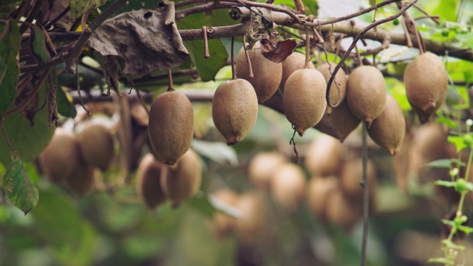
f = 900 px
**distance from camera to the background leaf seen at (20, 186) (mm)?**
around 784 mm

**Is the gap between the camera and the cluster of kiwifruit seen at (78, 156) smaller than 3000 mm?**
yes

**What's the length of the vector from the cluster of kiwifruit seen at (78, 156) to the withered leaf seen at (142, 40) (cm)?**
around 53 cm

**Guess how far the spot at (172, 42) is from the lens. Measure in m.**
around 0.71 m

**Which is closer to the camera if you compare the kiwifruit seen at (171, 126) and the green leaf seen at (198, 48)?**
the kiwifruit

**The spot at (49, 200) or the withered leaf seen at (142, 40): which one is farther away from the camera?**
the spot at (49, 200)

